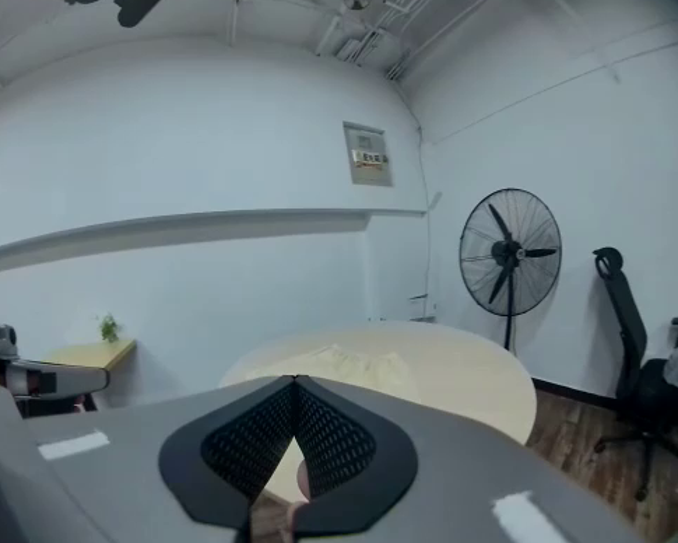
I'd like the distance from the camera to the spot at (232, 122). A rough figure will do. The depth at the spot at (232, 122) is 111 cm.
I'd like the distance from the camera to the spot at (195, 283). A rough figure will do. The depth at the spot at (195, 283) is 113 cm.
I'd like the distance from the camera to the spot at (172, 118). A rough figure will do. The depth at the spot at (172, 118) is 91 cm.
